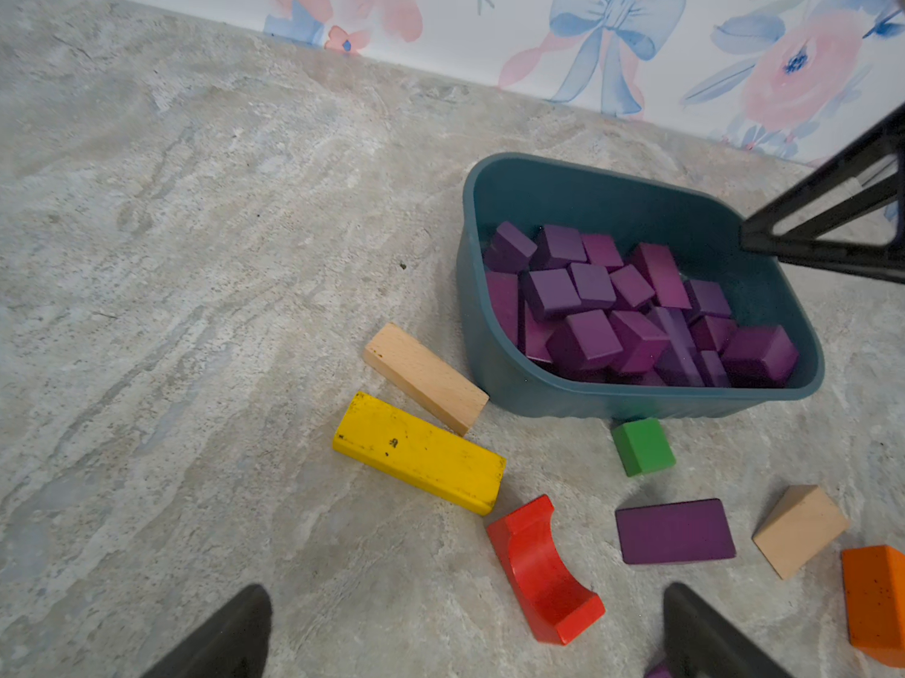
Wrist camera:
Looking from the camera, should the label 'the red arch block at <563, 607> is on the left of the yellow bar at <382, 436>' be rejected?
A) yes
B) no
A
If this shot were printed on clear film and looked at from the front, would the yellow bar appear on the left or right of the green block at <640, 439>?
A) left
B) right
A
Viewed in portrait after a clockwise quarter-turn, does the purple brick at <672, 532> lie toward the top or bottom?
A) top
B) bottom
B
